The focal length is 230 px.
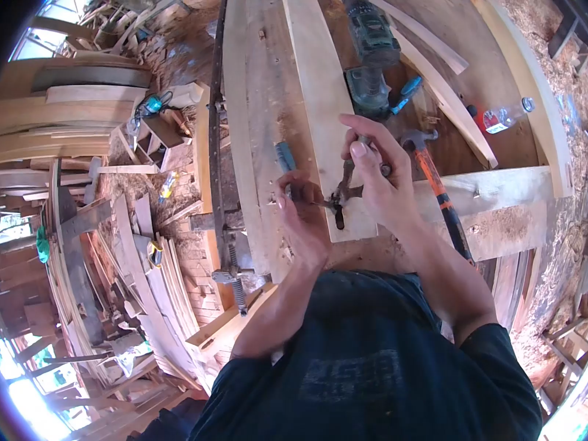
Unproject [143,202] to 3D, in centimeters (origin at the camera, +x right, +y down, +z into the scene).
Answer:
(-85.8, -10.5, 107.8)

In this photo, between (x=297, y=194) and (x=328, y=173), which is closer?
(x=297, y=194)

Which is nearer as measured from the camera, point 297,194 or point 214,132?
point 297,194

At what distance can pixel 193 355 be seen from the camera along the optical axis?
77.9cm

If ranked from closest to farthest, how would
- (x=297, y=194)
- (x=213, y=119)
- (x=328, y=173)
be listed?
(x=297, y=194) → (x=328, y=173) → (x=213, y=119)

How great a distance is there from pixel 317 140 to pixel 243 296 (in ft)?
1.652

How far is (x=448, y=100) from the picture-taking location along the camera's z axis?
36.9cm

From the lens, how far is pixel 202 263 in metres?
1.040

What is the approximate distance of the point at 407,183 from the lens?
0.702ft

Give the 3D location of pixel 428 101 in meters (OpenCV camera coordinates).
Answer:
(0.316, -0.291, 0.416)

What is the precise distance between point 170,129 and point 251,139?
687 mm

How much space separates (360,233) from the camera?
40.4cm

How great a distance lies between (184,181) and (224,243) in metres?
0.612

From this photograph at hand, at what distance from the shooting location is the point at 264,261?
57.8 centimetres

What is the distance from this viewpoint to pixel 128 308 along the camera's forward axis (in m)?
1.224

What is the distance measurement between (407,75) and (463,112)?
0.164 m

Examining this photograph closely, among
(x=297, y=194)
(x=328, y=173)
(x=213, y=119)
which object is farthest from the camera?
(x=213, y=119)

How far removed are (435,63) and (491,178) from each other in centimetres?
33.4

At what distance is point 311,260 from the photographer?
0.943 feet

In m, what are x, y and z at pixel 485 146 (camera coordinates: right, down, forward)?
(0.430, -0.174, 0.355)

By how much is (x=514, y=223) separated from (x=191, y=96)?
1349mm

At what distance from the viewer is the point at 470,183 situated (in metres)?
0.373
